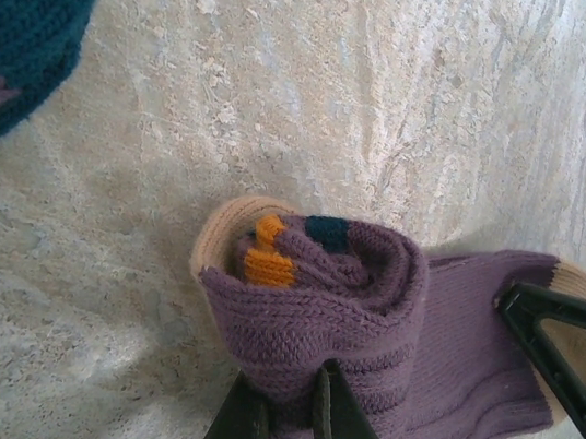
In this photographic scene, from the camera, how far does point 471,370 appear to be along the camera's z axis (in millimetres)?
168

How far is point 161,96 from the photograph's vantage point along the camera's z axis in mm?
93

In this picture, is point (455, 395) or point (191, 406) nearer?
point (191, 406)

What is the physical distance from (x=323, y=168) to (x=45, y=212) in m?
0.07

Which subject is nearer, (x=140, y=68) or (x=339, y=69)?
(x=140, y=68)

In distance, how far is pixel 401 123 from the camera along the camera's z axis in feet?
0.47

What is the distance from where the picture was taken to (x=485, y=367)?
173 mm

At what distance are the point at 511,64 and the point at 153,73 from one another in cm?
15.9

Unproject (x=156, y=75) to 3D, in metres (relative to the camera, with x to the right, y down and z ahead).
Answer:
(-0.029, -0.031, 0.092)

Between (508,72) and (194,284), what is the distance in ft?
0.53

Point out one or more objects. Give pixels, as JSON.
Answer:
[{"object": "roll", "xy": [317, 282]}]

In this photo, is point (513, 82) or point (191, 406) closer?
point (191, 406)

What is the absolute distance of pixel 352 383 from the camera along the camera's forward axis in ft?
0.29

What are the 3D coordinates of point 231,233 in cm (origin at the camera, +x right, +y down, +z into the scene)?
(-1.4, 0.3, 10.0)

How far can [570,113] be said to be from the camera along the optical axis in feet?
0.75

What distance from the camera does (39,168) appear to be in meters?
0.08

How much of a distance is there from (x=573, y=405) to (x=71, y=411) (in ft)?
0.53

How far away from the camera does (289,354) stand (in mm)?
75
